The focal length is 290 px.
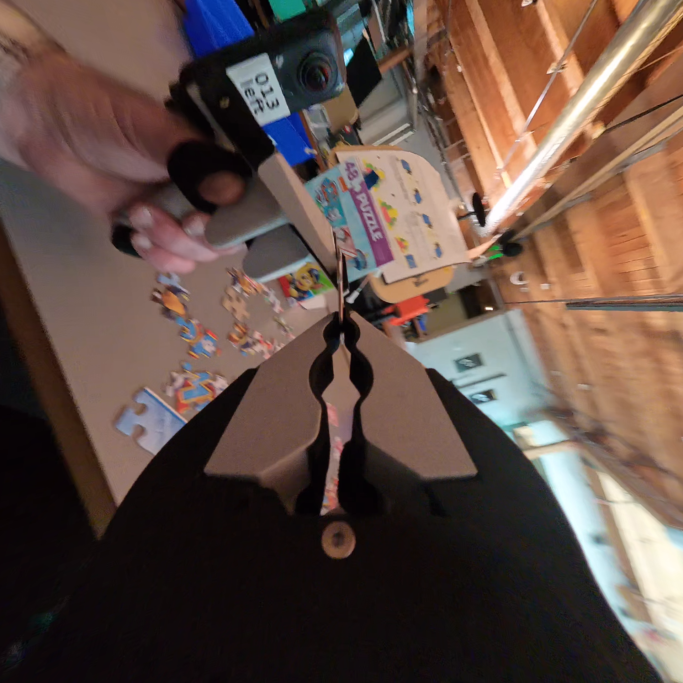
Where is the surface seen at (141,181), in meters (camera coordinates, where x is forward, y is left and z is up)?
(0.178, 0.124, 0.099)

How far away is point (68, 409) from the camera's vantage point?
19.1 cm

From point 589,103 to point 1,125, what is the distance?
3491 millimetres

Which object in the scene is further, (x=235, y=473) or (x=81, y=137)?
(x=81, y=137)

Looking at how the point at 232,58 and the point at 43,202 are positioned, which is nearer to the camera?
the point at 232,58

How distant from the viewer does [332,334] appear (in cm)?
11.9

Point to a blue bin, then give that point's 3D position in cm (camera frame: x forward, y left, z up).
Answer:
[218, 22], at (58.4, 25.1, 65.0)

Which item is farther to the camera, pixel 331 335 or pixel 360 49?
pixel 360 49

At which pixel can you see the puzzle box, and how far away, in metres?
(351, 218), 0.482 metres

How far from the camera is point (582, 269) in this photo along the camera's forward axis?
4637 millimetres

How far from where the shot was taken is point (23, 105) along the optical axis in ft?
0.495

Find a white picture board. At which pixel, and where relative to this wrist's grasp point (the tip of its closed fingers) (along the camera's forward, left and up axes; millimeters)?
[414, 207], offset (489, -162, 286)

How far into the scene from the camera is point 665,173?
2.681 metres

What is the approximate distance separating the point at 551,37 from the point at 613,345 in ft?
13.997

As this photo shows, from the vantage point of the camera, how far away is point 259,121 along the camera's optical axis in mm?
218

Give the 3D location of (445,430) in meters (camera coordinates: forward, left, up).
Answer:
(0.074, -0.027, -0.023)

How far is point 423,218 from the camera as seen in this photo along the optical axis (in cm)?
65.0

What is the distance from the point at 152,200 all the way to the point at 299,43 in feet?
0.442

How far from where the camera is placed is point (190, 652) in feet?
0.125

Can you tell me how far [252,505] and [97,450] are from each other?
19.9 cm
